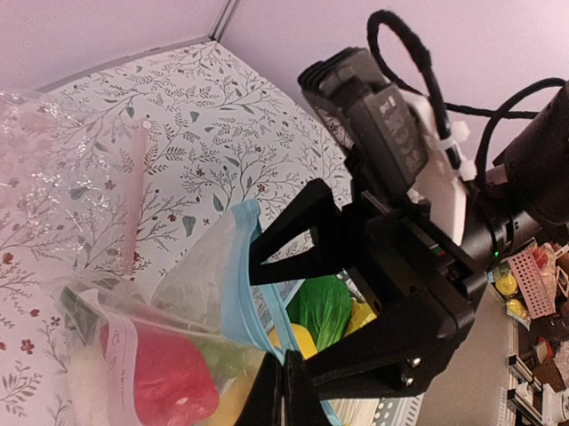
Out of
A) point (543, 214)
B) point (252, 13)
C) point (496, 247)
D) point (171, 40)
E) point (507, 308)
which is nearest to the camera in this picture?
point (543, 214)

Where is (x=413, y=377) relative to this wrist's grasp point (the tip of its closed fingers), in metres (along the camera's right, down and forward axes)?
(0.058, 0.022, 0.017)

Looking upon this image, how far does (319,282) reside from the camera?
366mm

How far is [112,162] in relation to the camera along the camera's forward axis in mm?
388

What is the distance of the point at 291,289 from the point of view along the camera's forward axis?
0.339 metres

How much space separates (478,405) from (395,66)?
798 millimetres

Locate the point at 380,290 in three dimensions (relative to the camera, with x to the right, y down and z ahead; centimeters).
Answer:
(5.5, 4.6, 15.9)

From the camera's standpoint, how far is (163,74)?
54.1cm

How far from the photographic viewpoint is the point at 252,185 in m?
0.499

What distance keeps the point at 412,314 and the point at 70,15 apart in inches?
22.74

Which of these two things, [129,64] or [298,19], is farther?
[298,19]

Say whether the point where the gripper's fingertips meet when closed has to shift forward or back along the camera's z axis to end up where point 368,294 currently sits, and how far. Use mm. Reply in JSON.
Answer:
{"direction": "forward", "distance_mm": 78}

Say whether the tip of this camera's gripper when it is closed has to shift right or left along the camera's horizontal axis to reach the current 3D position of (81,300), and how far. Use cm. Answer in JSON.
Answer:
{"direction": "left", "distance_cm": 22.2}

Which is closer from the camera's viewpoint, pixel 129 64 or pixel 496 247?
pixel 496 247

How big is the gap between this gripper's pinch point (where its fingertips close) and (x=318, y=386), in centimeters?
3.4

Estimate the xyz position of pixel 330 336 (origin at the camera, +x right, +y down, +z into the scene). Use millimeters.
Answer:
(58, 152, 335)

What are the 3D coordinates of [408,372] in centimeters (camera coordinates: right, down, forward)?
(5.4, 7.0, 10.9)

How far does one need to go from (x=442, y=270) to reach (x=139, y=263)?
0.334 metres

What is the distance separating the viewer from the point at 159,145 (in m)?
0.447

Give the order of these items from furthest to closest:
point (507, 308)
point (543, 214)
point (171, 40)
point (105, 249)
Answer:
point (507, 308) > point (171, 40) > point (105, 249) > point (543, 214)

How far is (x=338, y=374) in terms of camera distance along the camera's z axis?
0.101 m

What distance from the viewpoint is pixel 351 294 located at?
1.325 feet

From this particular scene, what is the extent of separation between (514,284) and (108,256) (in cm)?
101.0

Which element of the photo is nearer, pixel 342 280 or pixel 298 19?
pixel 342 280

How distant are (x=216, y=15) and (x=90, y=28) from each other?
39.1 cm

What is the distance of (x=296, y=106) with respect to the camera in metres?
0.709

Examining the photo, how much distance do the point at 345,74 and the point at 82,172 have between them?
39.6 cm
